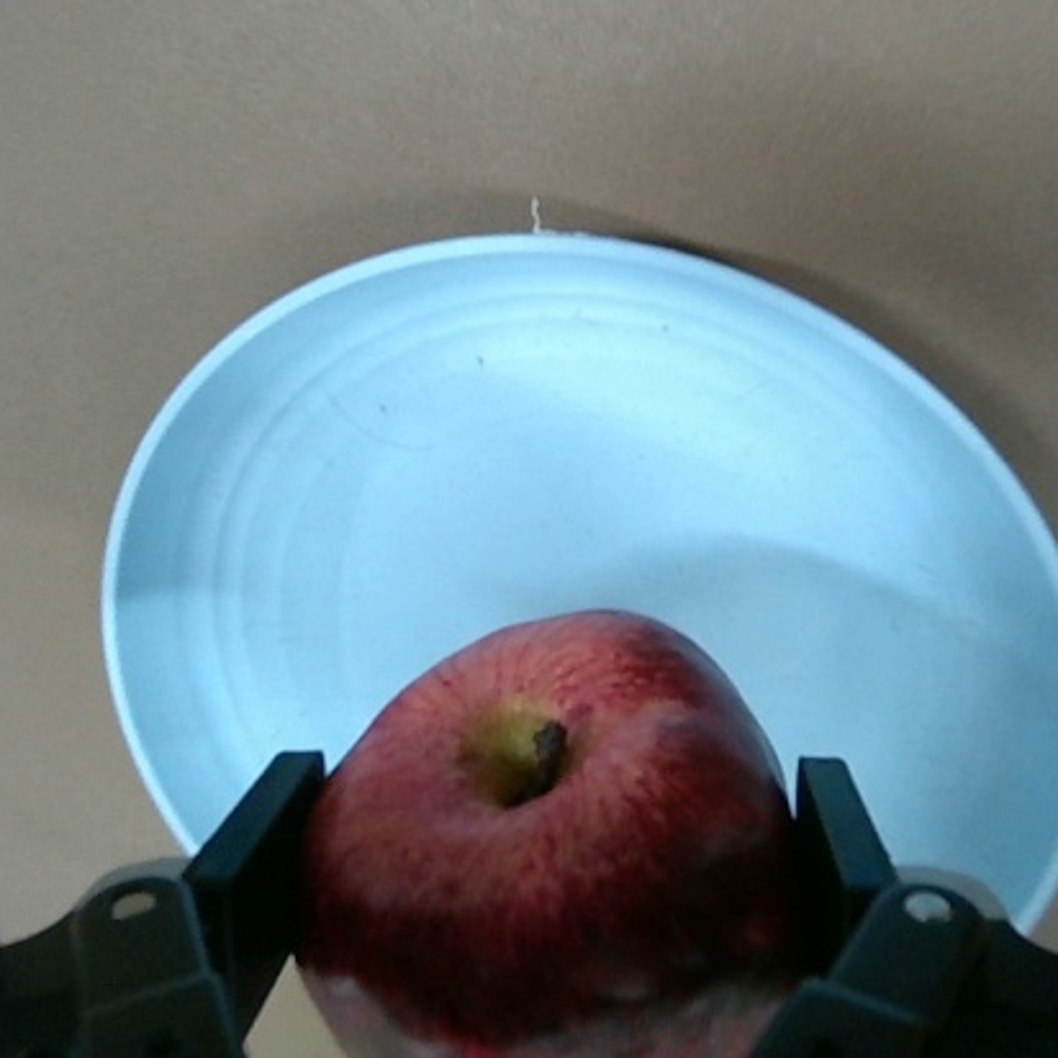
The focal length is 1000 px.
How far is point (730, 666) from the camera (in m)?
0.21
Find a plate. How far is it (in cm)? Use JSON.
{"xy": [468, 435], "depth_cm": 19.9}
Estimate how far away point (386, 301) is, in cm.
17.8
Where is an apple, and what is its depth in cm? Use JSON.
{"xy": [548, 853], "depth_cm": 12.6}
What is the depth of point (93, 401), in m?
0.22
